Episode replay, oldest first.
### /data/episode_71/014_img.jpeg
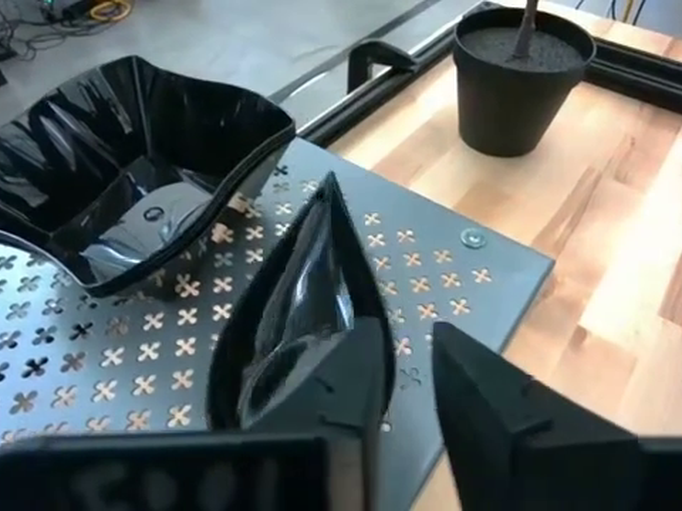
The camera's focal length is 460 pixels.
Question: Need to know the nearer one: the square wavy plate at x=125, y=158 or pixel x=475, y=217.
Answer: The square wavy plate at x=125, y=158 is the nearer one.

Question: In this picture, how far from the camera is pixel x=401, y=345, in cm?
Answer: 14.6cm.

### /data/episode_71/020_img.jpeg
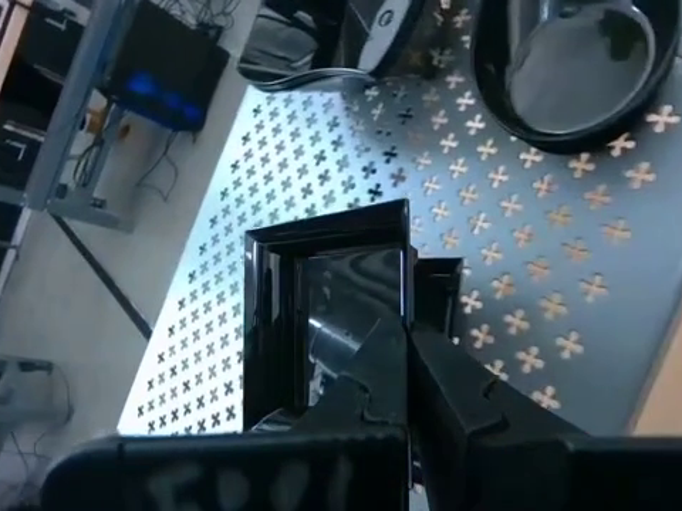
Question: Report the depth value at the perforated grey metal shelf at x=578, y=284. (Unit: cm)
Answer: It's about 11.8cm away.

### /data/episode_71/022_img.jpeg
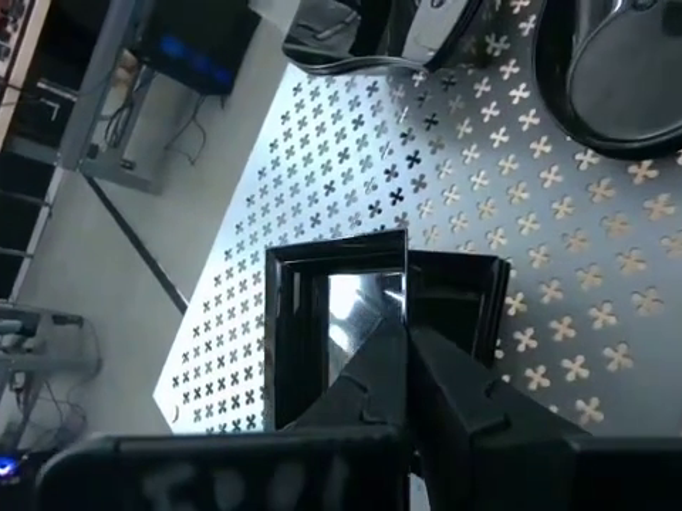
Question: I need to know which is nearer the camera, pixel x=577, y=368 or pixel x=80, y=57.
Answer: Pixel x=577, y=368.

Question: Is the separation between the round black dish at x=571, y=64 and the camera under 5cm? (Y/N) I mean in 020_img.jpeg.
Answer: N

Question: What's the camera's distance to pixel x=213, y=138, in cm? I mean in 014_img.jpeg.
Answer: It's 18.3cm away.

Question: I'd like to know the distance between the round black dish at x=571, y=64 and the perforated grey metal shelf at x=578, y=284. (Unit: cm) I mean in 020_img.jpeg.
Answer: Straight line: 6.4cm.

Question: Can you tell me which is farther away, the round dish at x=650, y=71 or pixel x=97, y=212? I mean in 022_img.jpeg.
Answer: Looks like pixel x=97, y=212.

